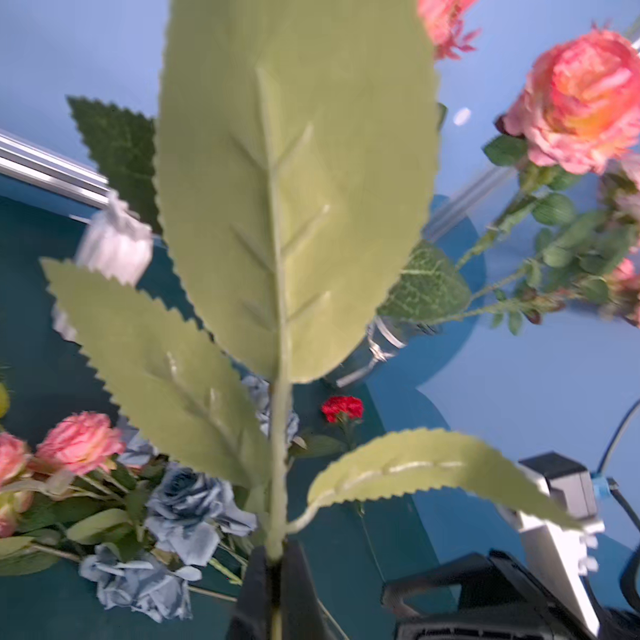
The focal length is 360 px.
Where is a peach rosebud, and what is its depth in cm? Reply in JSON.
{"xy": [576, 112], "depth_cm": 25.6}
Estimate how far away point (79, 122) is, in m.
0.069
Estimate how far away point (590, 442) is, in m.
0.538
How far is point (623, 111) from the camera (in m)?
0.253
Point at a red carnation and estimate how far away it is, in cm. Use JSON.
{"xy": [342, 407], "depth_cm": 60.7}
